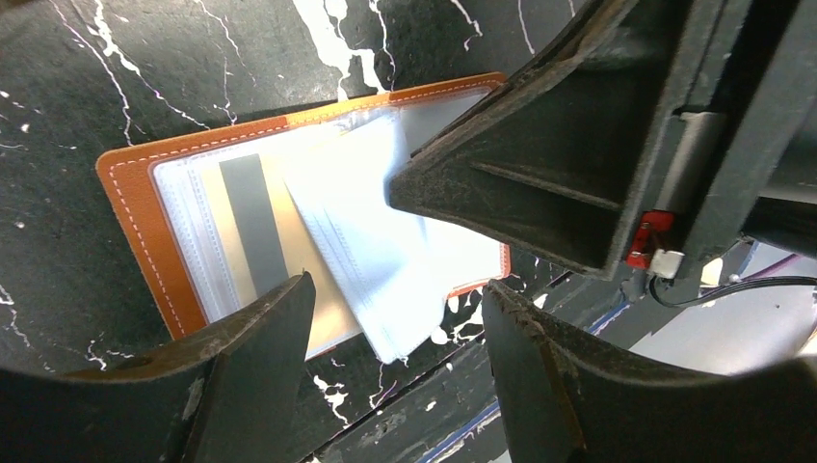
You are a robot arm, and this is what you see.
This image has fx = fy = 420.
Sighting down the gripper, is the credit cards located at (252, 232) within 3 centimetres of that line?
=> no
